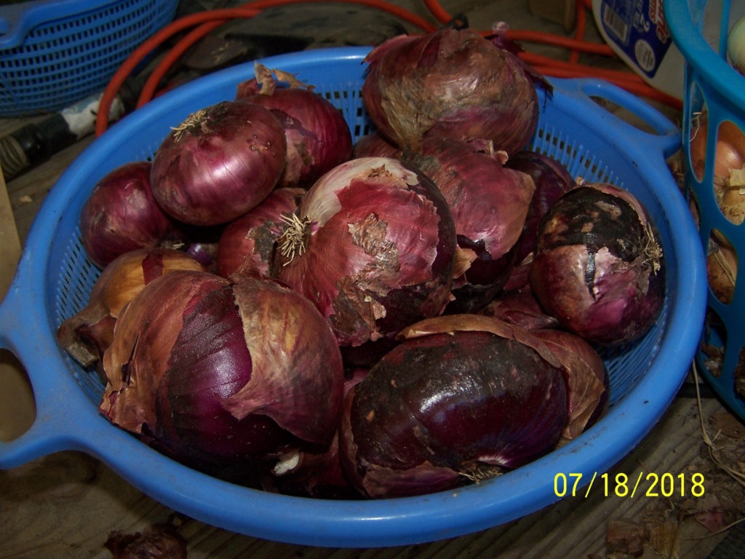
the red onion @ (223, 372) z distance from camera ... 14 inches
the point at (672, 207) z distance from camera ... 17 inches
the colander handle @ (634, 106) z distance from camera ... 19 inches
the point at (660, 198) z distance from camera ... 18 inches
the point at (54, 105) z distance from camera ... 26 inches
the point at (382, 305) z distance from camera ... 15 inches
